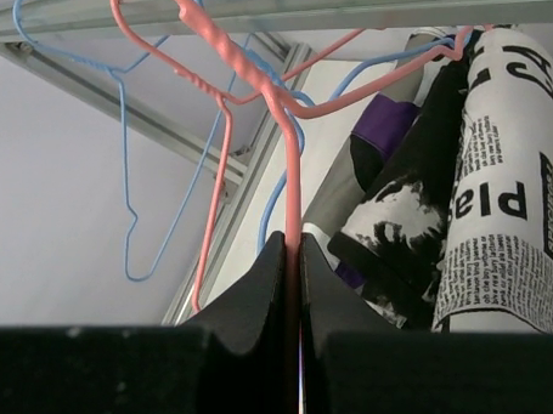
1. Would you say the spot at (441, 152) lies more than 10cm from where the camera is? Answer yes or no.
Yes.
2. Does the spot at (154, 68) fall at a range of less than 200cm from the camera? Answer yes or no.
Yes.
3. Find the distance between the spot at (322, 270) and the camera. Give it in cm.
10.7cm.
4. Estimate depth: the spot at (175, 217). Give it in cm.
92.7cm.
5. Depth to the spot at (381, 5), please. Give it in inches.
5.5in.
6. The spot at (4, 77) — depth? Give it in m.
0.678m.
